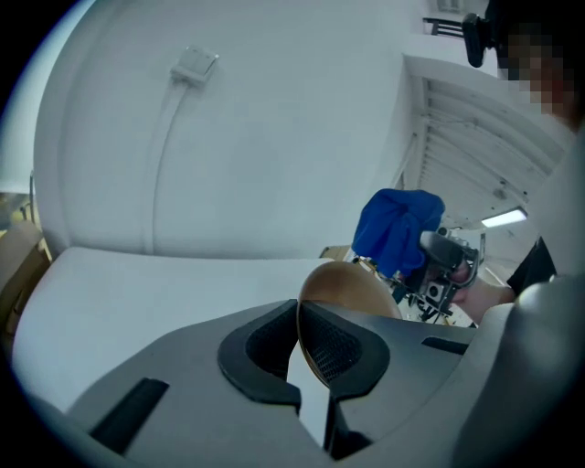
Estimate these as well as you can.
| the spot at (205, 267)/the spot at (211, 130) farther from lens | spot at (205, 267) |
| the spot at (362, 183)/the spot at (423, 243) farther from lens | spot at (362, 183) |
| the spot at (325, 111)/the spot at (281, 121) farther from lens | spot at (325, 111) |
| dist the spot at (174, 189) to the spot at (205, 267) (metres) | 0.24 |
